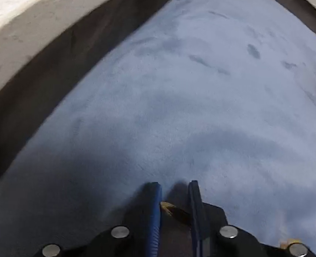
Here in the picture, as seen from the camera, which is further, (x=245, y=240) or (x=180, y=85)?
(x=180, y=85)

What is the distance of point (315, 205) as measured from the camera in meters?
0.151

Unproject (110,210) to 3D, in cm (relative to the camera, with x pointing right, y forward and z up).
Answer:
(-2.5, 11.0, -4.2)

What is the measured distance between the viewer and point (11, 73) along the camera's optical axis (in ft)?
0.352

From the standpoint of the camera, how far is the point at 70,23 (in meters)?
0.135

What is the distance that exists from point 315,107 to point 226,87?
0.423ft

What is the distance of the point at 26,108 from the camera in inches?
5.70

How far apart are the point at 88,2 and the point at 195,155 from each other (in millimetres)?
128

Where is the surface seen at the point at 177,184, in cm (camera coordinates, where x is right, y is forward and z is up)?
(1.1, 12.5, -3.2)

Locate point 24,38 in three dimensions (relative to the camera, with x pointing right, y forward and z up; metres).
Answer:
(-0.073, 0.102, 0.048)

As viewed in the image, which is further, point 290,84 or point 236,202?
point 290,84

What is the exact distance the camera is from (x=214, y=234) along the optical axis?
0.255 ft

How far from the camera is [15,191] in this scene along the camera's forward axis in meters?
0.105

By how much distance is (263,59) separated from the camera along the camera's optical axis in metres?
0.215

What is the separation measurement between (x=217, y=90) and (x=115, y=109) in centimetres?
8.1

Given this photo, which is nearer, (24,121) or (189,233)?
(189,233)

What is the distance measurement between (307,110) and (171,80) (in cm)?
15.4

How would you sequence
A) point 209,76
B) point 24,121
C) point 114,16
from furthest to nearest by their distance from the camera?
1. point 114,16
2. point 209,76
3. point 24,121

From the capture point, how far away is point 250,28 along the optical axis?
23.8 centimetres

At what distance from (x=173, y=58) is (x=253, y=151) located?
0.097 meters

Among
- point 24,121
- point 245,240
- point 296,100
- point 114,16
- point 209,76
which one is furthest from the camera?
point 114,16

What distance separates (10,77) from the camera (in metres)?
0.108

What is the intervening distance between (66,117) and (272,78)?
189 millimetres
